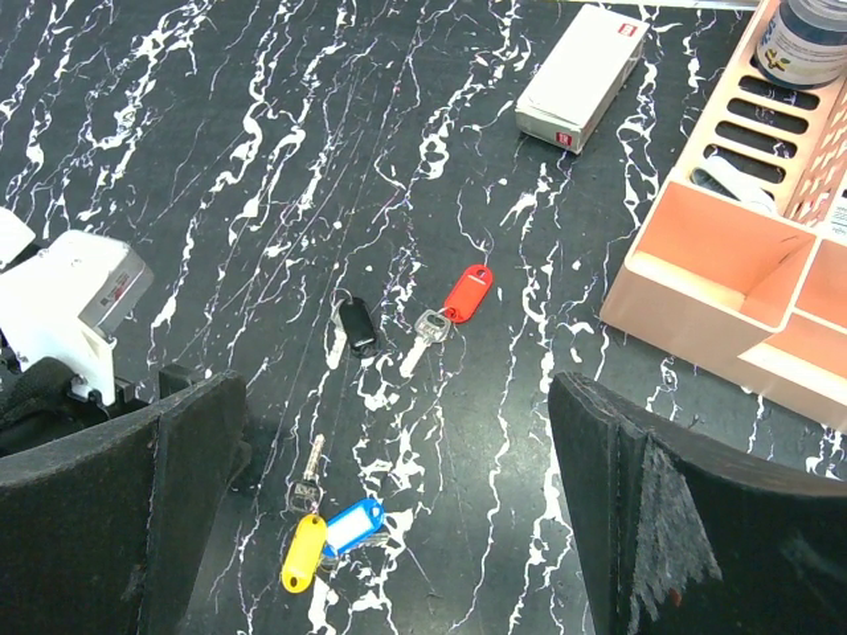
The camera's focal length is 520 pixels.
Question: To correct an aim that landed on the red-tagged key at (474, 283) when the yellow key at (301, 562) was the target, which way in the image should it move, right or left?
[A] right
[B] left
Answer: [B] left

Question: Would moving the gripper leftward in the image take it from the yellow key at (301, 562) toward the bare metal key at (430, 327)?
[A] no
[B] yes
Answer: [A] no

